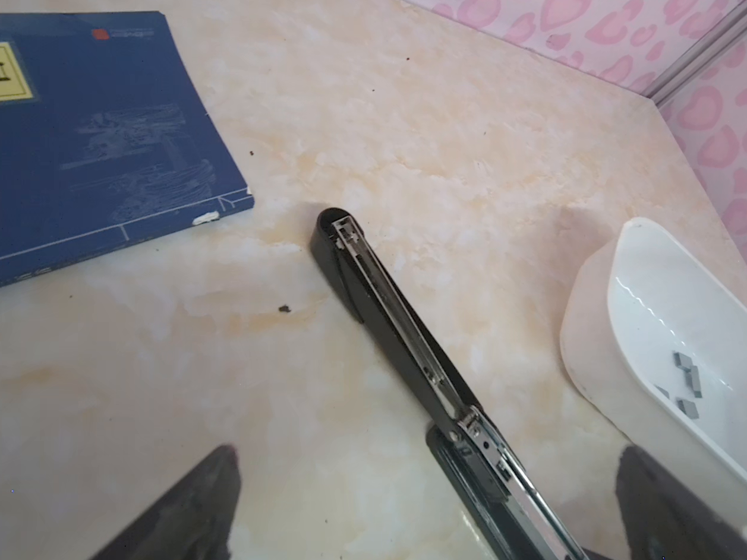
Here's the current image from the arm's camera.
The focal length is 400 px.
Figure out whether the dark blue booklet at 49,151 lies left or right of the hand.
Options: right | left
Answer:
left
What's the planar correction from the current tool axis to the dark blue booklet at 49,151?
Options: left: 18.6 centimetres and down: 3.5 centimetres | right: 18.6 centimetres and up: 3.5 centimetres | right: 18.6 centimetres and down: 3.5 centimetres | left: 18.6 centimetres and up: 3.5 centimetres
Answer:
left: 18.6 centimetres and up: 3.5 centimetres
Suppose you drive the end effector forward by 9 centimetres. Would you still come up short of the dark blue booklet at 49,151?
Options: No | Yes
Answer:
Yes
